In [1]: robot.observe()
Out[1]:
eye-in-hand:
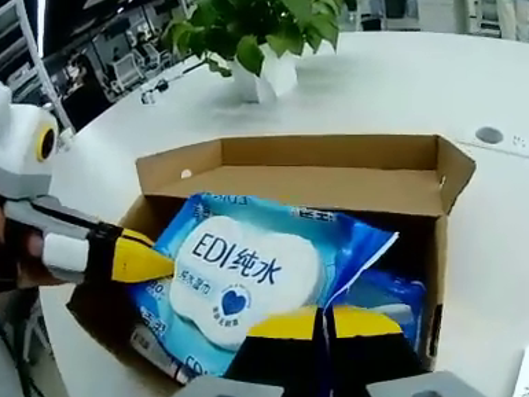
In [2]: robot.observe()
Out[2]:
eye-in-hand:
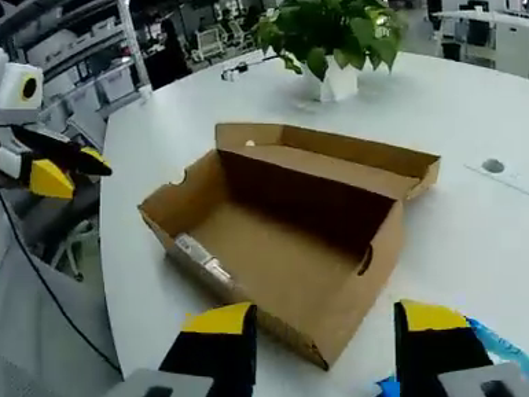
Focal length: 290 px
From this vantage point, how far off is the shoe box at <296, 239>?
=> 14.3 in
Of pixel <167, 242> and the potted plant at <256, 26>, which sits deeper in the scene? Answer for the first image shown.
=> the potted plant at <256, 26>
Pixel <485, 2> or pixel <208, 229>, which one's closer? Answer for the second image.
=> pixel <208, 229>
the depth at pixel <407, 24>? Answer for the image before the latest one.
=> 121.4 in
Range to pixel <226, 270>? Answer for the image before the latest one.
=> 6.0 in
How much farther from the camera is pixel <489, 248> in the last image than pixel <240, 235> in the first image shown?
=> 3.7 in
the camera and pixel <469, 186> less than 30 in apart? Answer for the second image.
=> yes
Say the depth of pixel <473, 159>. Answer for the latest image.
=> 14.9 in
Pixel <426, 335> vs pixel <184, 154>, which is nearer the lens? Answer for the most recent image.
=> pixel <426, 335>
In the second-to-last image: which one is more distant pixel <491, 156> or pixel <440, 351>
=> pixel <491, 156>
